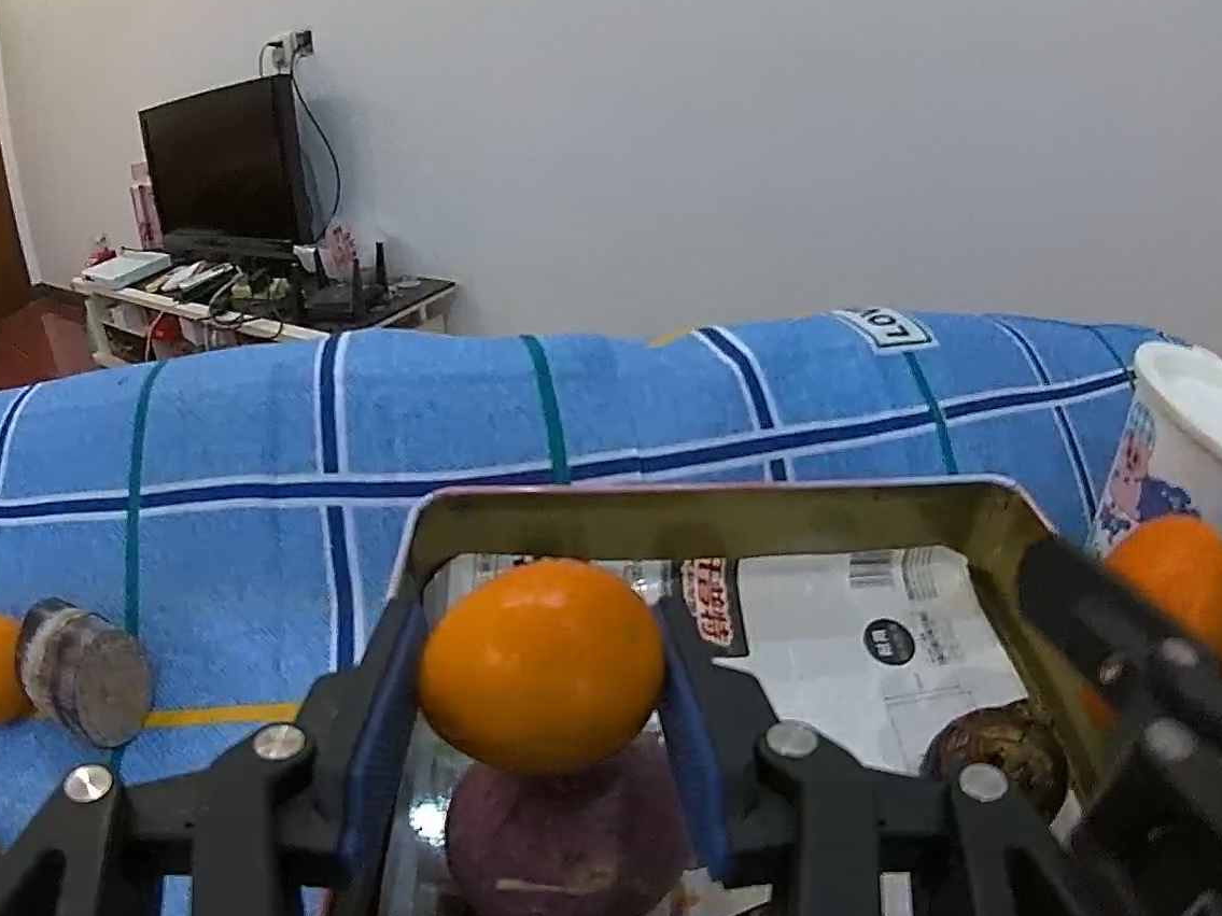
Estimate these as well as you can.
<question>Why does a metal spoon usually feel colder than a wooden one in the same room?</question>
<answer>Metal conducts heat away from your hand faster than wood does.</answer>
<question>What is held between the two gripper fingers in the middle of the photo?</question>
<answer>An orange fruit</answer>
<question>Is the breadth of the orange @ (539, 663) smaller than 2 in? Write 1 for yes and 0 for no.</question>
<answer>1</answer>
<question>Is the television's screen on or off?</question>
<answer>The television's screen is dark, so it appears to be off.</answer>
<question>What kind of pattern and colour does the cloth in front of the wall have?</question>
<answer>Blue with a checked pattern of stripes</answer>
